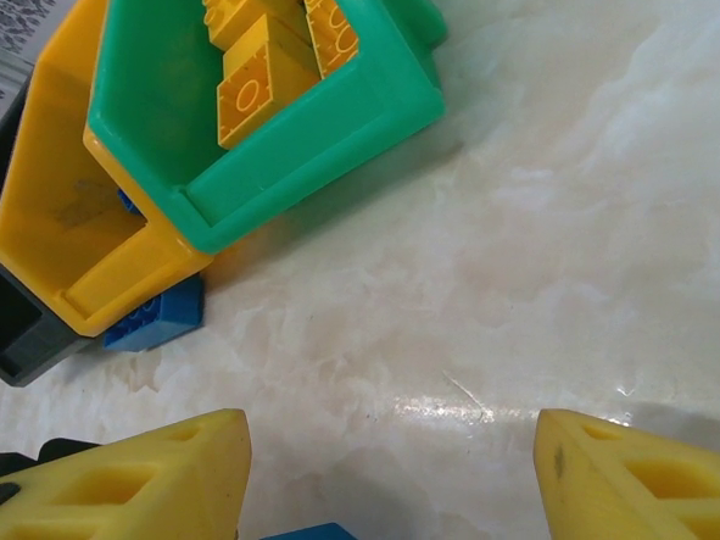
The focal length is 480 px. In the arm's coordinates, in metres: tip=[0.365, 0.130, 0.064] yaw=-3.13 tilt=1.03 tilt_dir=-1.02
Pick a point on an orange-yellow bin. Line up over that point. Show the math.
Orange-yellow bin: pixel (73, 229)
Spot straight below the gripper: (516, 434)
Error right in the picture ≈ -0.236 m
Error up in the picture ≈ 0.112 m
Picture right, in the arm's axes = (cos(yaw), sin(yaw)) = (cos(-3.13), sin(-3.13)) = (-1.000, -0.012)
Picture up, in the arm's axes = (-sin(yaw), cos(yaw)) = (0.012, -1.000)
Move = error right × picture right + error up × picture up = -0.236 × (-1.000, -0.012) + 0.112 × (0.012, -1.000) = (0.237, -0.109) m
Goal = tip + move = (0.365, 0.130) + (0.237, -0.109) = (0.602, 0.021) m
Length of the move = √(0.237² + (-0.109)²) = 0.261 m
Lined up to begin with (within 0.02 m)? 0.261 ≥ 0.02, so no
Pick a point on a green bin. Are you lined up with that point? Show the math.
Green bin: pixel (367, 115)
Spot straight below the gripper: (516, 434)
Error right in the picture ≈ -0.022 m
Error up in the picture ≈ 0.094 m
Picture right, in the arm's axes = (cos(yaw), sin(yaw)) = (cos(-3.13), sin(-3.13)) = (-1.000, -0.012)
Picture up, in the arm's axes = (-sin(yaw), cos(yaw)) = (0.012, -1.000)
Move = error right × picture right + error up × picture up = -0.022 × (-1.000, -0.012) + 0.094 × (0.012, -1.000) = (0.023, -0.094) m
Goal = tip + move = (0.365, 0.130) + (0.023, -0.094) = (0.388, 0.036) m
Length of the move = √(0.023² + (-0.094)²) = 0.097 m
Lined up (within 0.02 m)? 0.097 ≥ 0.02, so no
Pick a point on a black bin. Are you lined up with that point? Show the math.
Black bin: pixel (22, 339)
Spot straight below the gripper: (516, 434)
Error right in the picture ≈ -0.306 m
Error up in the picture ≈ 0.059 m
Picture right, in the arm's axes = (cos(yaw), sin(yaw)) = (cos(-3.13), sin(-3.13)) = (-1.000, -0.012)
Picture up, in the arm's axes = (-sin(yaw), cos(yaw)) = (0.012, -1.000)
Move = error right × picture right + error up × picture up = -0.306 × (-1.000, -0.012) + 0.059 × (0.012, -1.000) = (0.307, -0.055) m
Goal = tip + move = (0.365, 0.130) + (0.307, -0.055) = (0.672, 0.075) m
Length of the move = √(0.307² + (-0.055)²) = 0.312 m
Lined up (within 0.02 m)? 0.312 ≥ 0.02, so no
